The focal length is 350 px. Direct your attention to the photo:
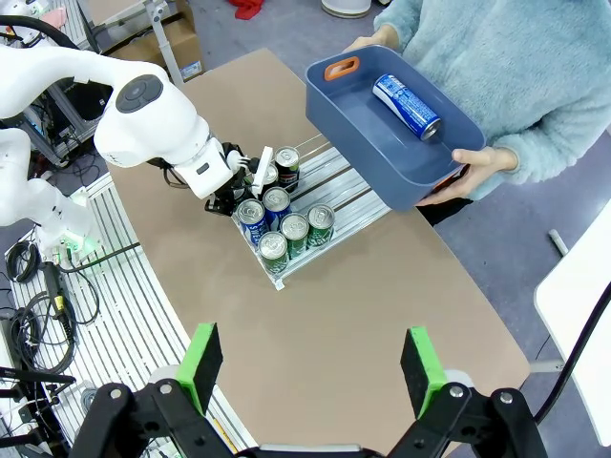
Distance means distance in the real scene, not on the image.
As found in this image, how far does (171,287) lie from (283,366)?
29.9 cm

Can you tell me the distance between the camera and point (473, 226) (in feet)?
5.739

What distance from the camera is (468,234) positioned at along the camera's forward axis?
5.687 feet

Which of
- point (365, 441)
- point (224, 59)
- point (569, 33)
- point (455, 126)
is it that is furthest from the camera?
point (224, 59)

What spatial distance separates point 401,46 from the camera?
0.662 meters

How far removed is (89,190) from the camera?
3.143ft

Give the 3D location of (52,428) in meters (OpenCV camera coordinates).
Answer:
(-0.726, 0.551, 0.681)

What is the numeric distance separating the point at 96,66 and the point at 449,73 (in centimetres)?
61.6

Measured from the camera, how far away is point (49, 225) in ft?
2.444

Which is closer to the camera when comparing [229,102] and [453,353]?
[453,353]

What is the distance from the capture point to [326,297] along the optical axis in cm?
71.5

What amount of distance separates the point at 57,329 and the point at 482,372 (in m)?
1.126

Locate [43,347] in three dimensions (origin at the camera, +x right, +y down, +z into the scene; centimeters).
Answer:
(-77.4, 32.7, 77.3)

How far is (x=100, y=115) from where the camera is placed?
1.755 m

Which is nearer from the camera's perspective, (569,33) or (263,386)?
(569,33)

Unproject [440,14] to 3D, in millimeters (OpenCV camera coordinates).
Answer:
(255, -417, 512)

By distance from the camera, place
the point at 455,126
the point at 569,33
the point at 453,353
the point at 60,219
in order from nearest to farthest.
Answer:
the point at 569,33 → the point at 455,126 → the point at 453,353 → the point at 60,219

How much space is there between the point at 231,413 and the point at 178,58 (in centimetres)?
194.5

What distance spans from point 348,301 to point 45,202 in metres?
0.784

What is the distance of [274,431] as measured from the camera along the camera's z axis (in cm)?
61.9

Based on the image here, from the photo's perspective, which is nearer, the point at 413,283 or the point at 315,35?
the point at 413,283

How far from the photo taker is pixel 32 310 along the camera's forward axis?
0.806 m

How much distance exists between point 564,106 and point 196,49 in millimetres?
2002
